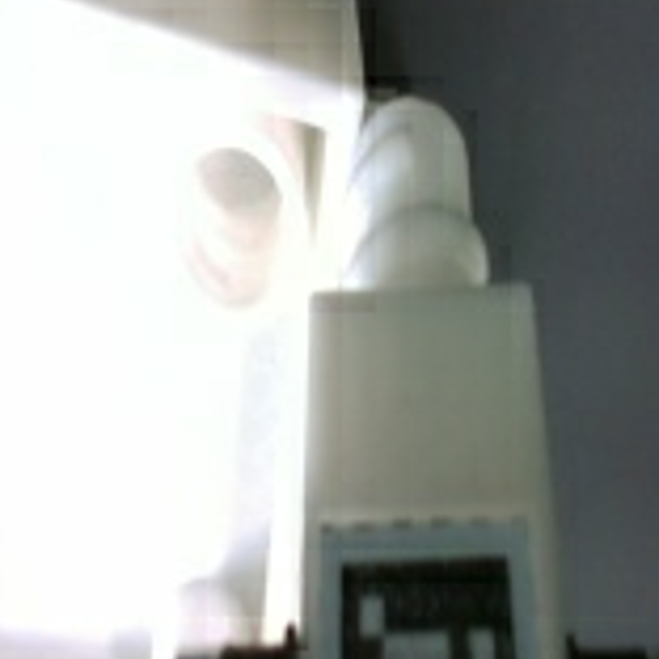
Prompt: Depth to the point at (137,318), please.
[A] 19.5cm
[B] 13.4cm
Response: [A] 19.5cm

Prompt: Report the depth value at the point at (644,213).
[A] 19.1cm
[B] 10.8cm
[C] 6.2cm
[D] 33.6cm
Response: [A] 19.1cm

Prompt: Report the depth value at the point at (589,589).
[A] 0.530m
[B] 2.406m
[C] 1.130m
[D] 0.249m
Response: [D] 0.249m

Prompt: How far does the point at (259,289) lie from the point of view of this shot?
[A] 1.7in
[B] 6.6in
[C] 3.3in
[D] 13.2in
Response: [B] 6.6in

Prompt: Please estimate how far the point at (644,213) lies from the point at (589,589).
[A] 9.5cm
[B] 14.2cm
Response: [A] 9.5cm

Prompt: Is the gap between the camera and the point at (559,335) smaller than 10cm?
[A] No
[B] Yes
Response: [A] No

